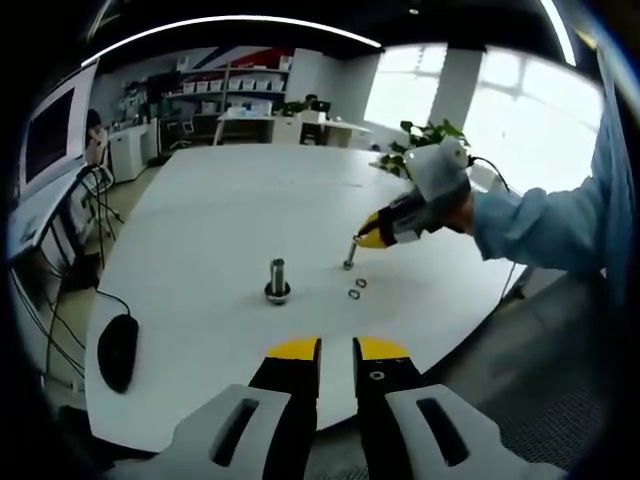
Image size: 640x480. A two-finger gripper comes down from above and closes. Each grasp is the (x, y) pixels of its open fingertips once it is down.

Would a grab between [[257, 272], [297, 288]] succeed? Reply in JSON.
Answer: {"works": true}

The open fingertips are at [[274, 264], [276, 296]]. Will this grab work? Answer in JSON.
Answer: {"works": true}

